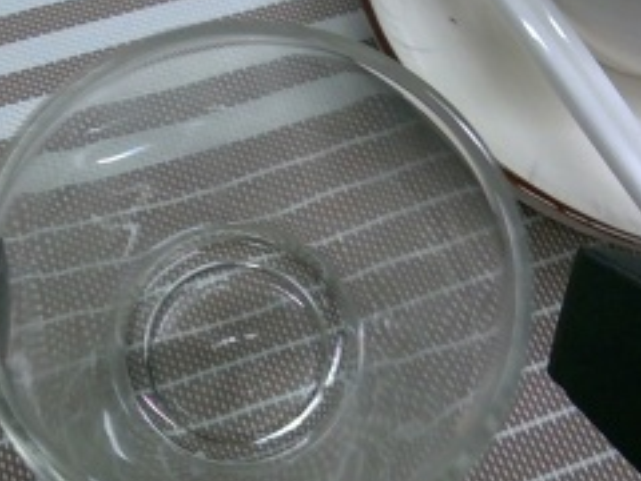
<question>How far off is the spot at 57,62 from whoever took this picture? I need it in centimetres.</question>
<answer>17.2 cm.</answer>
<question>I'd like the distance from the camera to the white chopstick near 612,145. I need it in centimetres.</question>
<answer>That's 14.6 cm.</answer>
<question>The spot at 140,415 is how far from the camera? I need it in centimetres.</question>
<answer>It's 13.3 cm away.</answer>
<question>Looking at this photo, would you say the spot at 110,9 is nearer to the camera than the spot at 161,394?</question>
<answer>no</answer>
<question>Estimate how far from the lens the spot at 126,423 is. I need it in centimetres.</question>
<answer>Roughly 12.6 cm.</answer>
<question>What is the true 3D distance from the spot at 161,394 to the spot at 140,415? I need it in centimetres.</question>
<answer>Somewhere around 0.8 cm.</answer>
